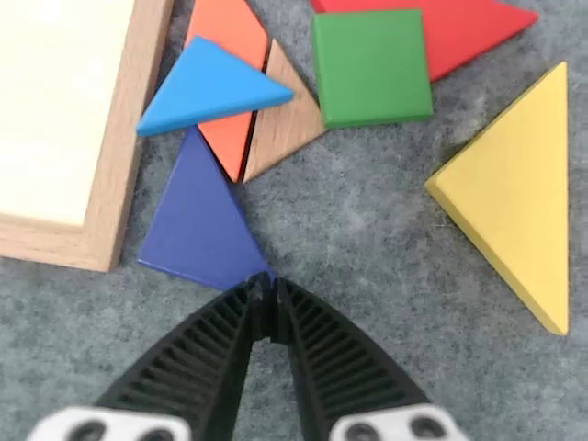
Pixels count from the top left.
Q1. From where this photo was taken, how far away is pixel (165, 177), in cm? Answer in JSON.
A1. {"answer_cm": 14}

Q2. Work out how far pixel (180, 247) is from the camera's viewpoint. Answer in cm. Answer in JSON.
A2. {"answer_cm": 13}

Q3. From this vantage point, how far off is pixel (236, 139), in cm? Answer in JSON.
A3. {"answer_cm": 14}

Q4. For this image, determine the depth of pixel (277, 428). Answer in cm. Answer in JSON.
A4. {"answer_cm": 13}

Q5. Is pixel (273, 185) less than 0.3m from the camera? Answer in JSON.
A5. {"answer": true}

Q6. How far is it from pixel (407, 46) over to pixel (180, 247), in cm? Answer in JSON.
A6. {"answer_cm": 10}

